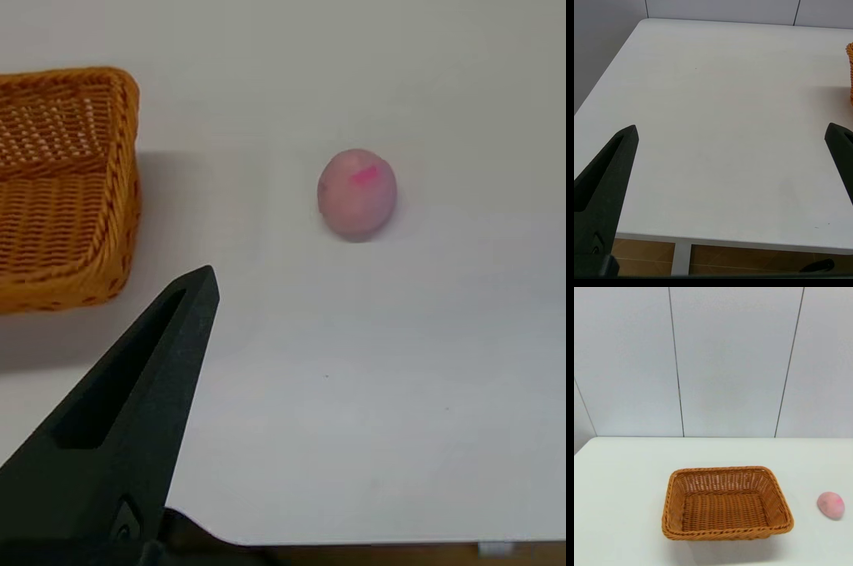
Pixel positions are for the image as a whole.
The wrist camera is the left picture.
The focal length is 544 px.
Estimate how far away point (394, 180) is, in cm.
46.3
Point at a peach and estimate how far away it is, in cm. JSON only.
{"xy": [357, 194], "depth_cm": 43.8}
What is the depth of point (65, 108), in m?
0.426
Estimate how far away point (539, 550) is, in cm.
35.0
